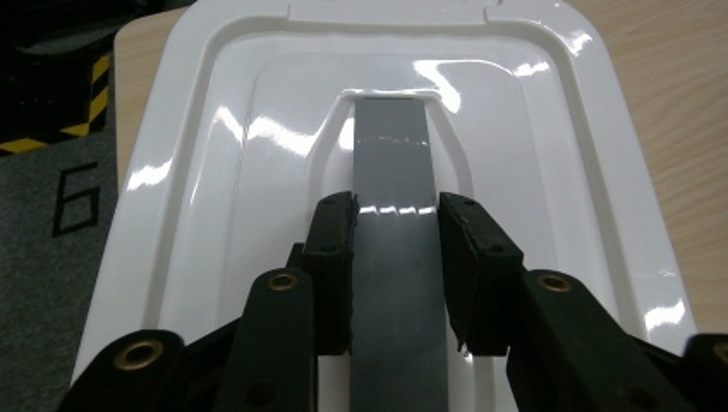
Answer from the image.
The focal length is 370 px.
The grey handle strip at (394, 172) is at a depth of 4.0 in.
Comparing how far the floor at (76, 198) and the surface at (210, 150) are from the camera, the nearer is the surface at (210, 150).
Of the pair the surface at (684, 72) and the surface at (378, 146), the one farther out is the surface at (684, 72).
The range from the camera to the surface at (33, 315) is 33.3 in.
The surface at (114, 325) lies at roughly 3.6 in from the camera.
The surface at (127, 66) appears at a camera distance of 11.3 in.
